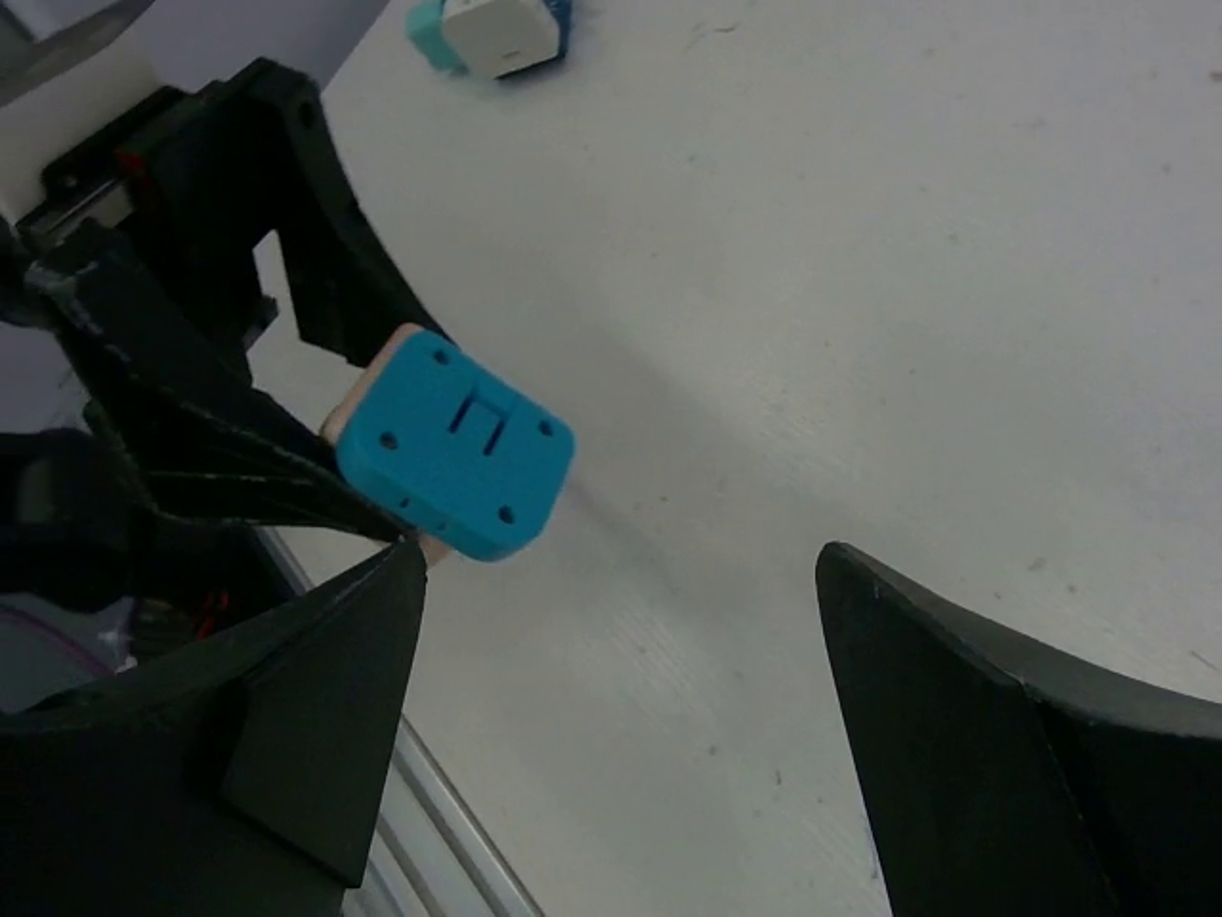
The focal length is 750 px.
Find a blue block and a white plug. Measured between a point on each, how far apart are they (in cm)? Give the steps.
Blue block: at (447, 447), depth ≈ 21.8 cm
White plug: at (499, 37), depth ≈ 47.4 cm
Offset across the image ≈ 27.1 cm
Depth offset = 47.4 − 21.8 = 25.6 cm
Distance = √(offset across the image² + depth offset²) = √(27.1² + 25.6²) = 37.3 cm
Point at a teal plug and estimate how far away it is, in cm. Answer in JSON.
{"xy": [426, 37], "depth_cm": 50.7}
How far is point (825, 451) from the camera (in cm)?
35.7
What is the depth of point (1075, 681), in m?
0.08
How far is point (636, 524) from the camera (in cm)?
38.9
